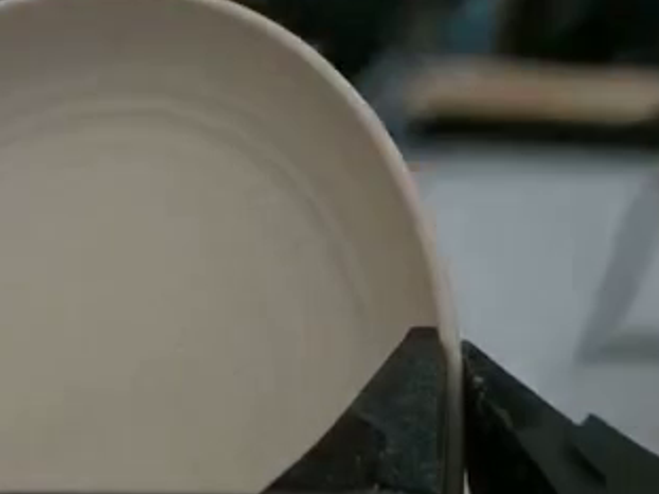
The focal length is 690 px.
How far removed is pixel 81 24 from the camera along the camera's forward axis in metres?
0.16

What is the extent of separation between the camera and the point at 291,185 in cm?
14.8

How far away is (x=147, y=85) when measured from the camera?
0.17 meters

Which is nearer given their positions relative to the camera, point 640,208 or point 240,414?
point 240,414

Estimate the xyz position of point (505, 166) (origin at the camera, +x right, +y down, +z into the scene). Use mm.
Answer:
(153, -70, 588)

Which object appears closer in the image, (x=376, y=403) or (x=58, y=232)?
(x=376, y=403)

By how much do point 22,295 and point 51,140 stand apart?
1.51 inches

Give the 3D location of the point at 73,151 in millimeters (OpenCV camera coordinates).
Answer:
(-62, -23, 171)

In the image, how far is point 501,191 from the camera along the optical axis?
558 millimetres

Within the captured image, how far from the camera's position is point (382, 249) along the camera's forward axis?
133mm

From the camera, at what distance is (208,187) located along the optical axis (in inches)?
6.23

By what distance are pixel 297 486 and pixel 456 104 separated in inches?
24.61

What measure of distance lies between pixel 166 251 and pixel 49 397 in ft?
0.14

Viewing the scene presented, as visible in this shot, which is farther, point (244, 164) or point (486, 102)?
point (486, 102)

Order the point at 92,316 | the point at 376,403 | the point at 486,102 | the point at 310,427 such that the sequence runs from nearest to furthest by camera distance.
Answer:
the point at 376,403, the point at 310,427, the point at 92,316, the point at 486,102

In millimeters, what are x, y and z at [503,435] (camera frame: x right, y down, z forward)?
(19, 20, 74)

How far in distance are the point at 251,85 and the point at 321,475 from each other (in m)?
0.11

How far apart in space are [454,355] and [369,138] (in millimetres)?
48

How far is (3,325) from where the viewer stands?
0.542 feet

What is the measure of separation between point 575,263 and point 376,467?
45.7 cm

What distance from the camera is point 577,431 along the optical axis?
7.0 cm

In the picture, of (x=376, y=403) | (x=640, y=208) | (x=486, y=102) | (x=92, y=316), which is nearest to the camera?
(x=376, y=403)

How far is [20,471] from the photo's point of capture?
0.508 ft
